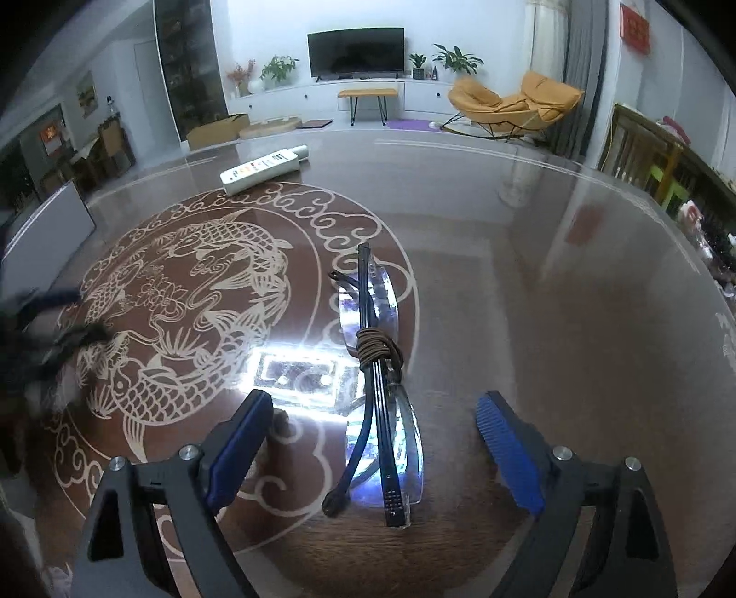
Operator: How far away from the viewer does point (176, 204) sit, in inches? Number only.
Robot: 10.1
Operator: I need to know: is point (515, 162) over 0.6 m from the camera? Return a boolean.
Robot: False
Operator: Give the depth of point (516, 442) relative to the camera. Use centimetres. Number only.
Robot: 7.4
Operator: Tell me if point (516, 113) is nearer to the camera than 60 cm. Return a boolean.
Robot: False
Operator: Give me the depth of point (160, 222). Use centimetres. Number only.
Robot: 23.5
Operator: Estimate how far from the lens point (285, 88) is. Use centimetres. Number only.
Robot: 197.1
